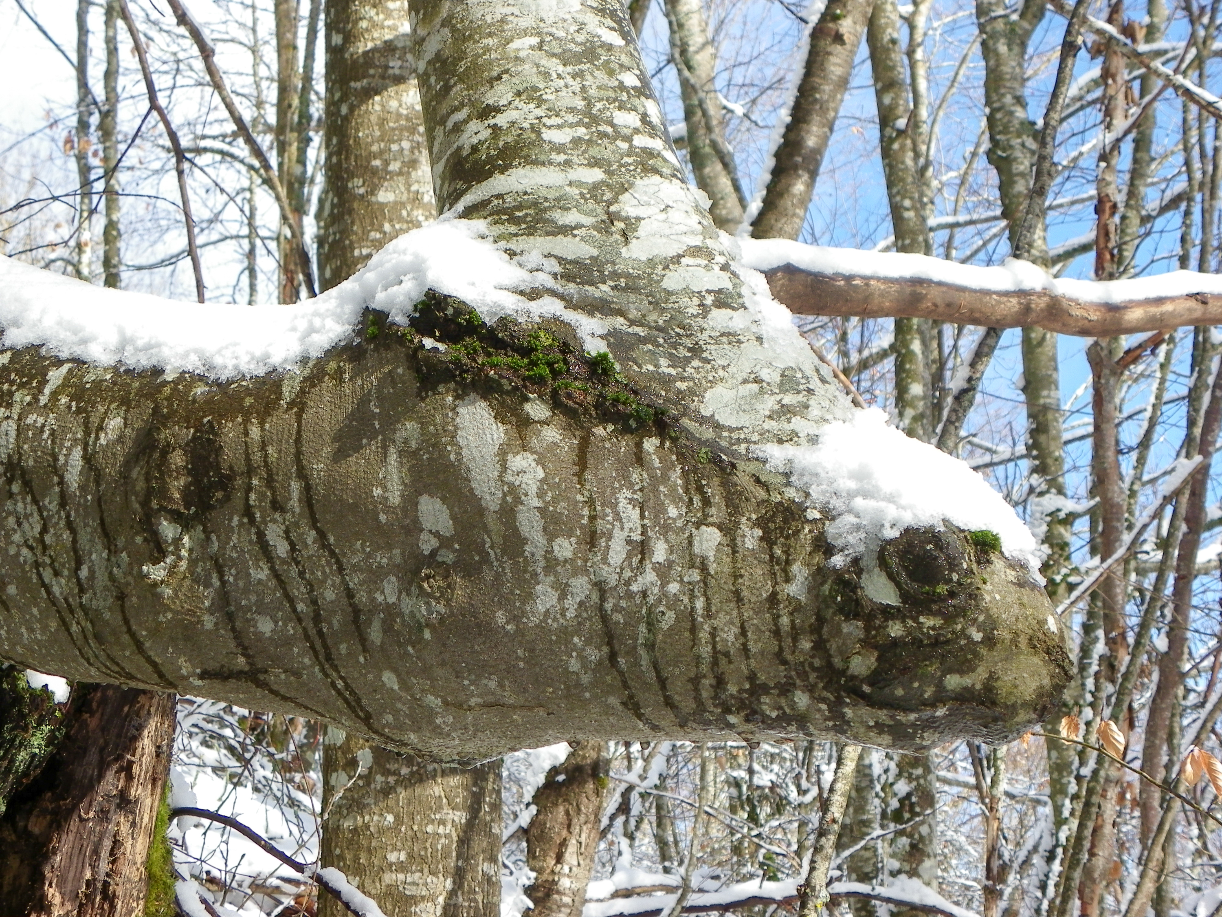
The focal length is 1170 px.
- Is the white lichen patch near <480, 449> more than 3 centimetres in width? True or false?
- True.
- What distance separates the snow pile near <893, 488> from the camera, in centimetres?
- About 113.4 centimetres.
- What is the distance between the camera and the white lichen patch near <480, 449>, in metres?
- About 1.176 metres.
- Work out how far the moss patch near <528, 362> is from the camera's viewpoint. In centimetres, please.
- About 120.0 centimetres.
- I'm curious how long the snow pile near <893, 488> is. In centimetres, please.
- About 28.3 centimetres.
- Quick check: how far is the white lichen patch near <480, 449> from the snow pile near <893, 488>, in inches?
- About 16.2 inches.
